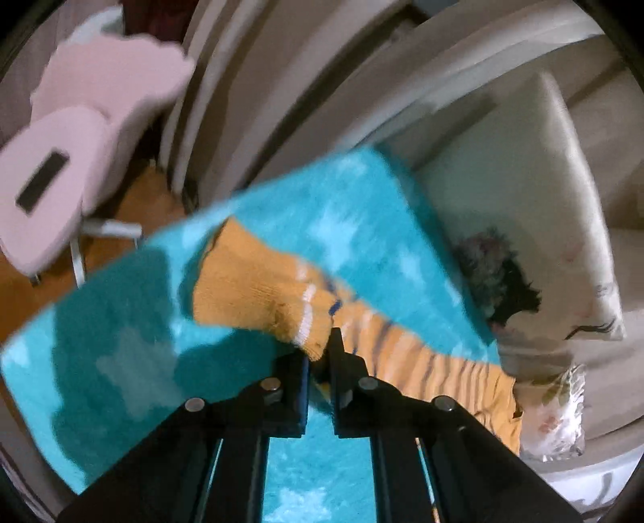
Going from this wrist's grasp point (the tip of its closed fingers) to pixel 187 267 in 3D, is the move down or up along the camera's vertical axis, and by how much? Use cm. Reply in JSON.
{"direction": "up", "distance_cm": 3.6}

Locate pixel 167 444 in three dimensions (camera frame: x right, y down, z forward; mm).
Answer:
(-43, 50, 47)

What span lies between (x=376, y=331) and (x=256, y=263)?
0.11 m

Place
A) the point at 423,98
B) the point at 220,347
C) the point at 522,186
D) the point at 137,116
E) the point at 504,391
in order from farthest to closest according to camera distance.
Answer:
1. the point at 504,391
2. the point at 137,116
3. the point at 423,98
4. the point at 522,186
5. the point at 220,347

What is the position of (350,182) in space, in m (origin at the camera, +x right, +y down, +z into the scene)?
(0.032, -0.088, 0.238)

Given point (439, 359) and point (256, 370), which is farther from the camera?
point (439, 359)

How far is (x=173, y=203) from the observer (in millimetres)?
788

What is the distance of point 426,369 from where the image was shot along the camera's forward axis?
217 millimetres

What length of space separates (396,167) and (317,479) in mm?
359

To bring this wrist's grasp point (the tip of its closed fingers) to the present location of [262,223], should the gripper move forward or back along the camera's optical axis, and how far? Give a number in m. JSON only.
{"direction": "forward", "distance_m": 0.037}

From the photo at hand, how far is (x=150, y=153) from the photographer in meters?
0.70

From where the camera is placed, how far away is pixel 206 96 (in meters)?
0.44

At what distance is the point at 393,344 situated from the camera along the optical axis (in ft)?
0.65

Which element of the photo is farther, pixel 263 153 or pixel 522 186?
pixel 263 153

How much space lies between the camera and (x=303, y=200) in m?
0.19

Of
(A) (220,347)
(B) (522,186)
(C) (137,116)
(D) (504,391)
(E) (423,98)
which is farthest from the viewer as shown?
(D) (504,391)

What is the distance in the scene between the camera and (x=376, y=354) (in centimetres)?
18.4

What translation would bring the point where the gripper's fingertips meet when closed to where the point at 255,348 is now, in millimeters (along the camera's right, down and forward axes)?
(-38, 12, 10)

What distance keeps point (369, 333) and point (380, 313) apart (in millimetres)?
28

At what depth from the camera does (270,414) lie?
0.07 metres

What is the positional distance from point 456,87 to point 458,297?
0.28 meters

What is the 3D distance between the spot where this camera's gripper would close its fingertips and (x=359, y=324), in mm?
65

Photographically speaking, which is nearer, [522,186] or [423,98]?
[522,186]

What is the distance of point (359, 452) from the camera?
156 millimetres

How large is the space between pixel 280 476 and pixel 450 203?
1.115 feet

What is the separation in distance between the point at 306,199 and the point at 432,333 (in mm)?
194

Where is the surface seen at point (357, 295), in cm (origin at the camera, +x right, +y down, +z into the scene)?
(3.1, 2.1, 19.9)
